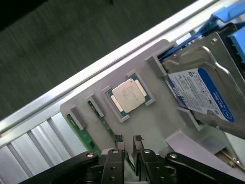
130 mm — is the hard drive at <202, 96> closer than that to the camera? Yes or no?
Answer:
no
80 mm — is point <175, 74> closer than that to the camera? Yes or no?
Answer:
no
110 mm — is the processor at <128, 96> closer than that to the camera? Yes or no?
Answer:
no
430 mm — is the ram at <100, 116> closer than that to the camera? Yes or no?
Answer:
yes
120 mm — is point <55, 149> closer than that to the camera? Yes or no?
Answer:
no
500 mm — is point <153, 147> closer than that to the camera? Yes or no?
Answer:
yes
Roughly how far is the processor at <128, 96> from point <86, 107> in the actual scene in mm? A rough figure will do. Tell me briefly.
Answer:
Best guess: 69 mm.
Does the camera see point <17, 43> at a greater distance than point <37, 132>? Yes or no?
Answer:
yes
